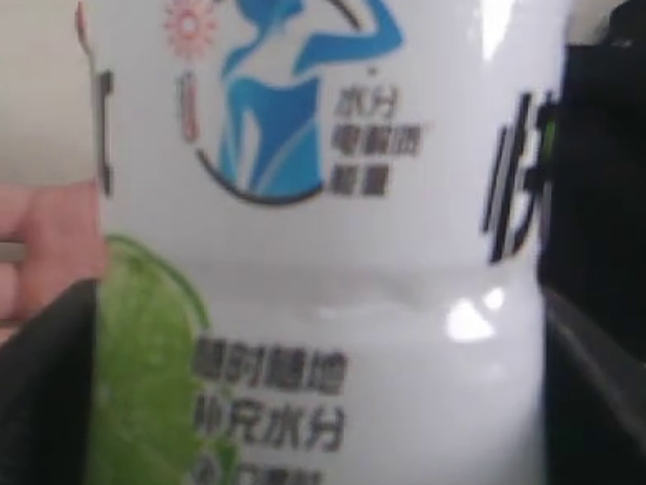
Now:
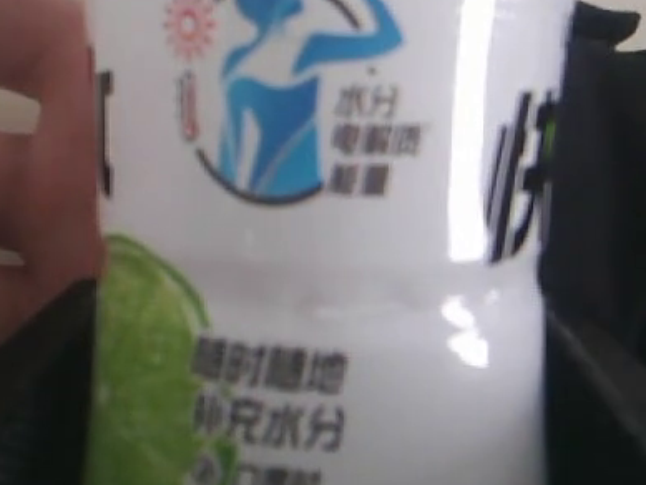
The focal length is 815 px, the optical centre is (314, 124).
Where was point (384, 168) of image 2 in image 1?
moved
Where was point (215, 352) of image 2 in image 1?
moved
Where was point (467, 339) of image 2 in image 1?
moved
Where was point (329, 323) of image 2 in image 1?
moved
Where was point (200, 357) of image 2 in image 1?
moved
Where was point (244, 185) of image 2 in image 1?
moved
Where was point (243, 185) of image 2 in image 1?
moved
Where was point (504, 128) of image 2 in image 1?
moved
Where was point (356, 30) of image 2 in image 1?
moved
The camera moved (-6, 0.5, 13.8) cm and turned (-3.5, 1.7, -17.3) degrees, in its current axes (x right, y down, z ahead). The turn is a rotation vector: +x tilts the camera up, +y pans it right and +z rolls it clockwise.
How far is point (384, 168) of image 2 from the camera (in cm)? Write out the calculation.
Same point in image 1: it moved, so can't triangulate
Estimated depth ≈ 7.8 cm
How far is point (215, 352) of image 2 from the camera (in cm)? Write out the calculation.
Same point in image 1: it moved, so can't triangulate
Estimated depth ≈ 7.9 cm
